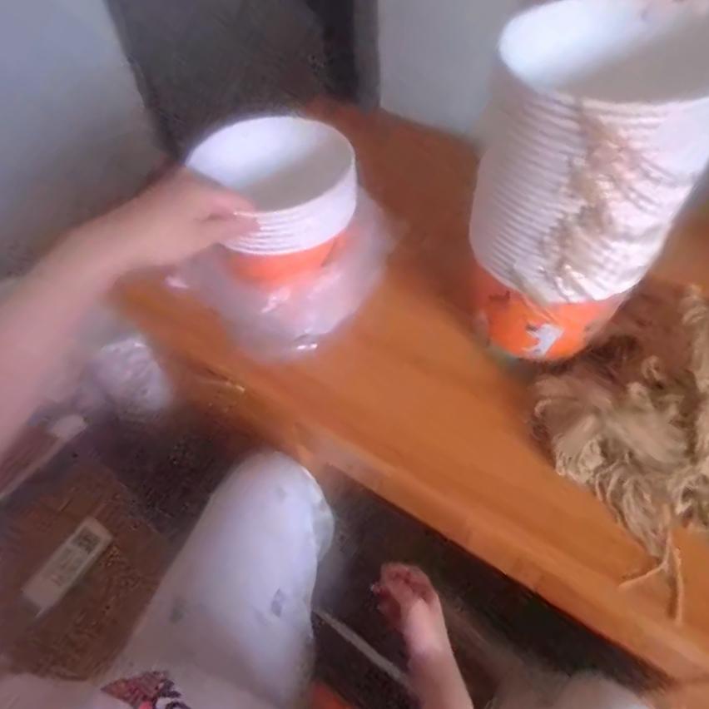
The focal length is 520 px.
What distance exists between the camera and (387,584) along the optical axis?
2.044 ft

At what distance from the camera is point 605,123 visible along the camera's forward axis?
1.049 ft

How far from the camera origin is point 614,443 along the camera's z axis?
0.476m

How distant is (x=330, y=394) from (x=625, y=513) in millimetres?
324

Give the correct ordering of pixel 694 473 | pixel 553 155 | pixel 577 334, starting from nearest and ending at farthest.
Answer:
pixel 553 155 → pixel 694 473 → pixel 577 334

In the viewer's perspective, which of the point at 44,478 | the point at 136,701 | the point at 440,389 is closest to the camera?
the point at 136,701

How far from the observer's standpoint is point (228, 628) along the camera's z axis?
58.7cm

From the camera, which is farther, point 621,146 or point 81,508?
point 81,508

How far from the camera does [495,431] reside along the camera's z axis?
55.1cm

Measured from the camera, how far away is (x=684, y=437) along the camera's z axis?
0.435m

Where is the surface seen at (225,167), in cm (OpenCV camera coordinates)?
(-13.6, -19.7, 54.4)

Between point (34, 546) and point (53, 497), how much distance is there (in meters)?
0.078

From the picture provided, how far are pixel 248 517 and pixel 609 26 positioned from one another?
630mm

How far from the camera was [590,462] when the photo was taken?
470 mm

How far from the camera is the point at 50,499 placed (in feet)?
2.819

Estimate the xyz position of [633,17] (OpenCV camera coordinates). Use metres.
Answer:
(0.220, -0.265, 0.406)

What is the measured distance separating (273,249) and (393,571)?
40.7 centimetres

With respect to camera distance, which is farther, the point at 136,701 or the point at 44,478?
the point at 44,478

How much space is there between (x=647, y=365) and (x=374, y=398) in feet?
0.930

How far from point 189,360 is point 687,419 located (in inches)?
24.54

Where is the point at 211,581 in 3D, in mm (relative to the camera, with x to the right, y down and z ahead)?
(-170, 270, 615)

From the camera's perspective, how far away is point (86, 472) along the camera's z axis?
2.918ft

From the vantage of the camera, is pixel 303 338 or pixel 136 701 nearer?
pixel 136 701
